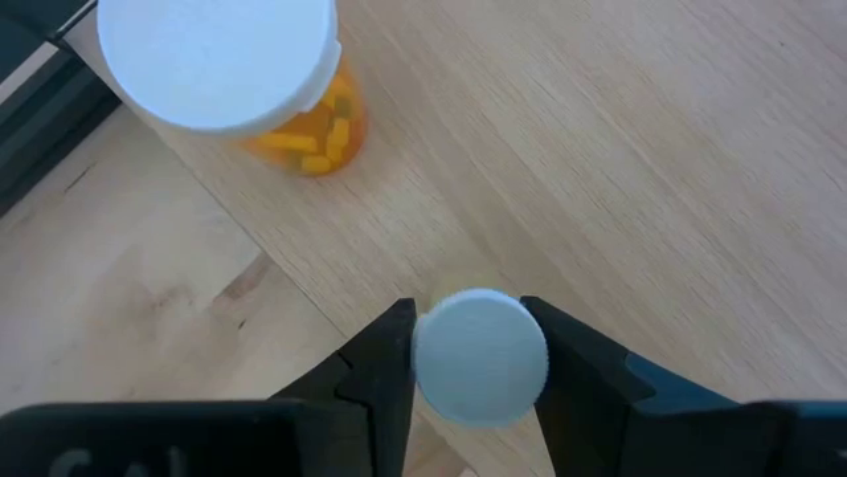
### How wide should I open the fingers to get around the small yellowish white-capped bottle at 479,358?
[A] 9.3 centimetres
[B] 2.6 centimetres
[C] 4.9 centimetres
B

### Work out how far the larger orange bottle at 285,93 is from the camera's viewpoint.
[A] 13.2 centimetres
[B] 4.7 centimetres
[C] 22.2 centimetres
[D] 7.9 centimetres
D

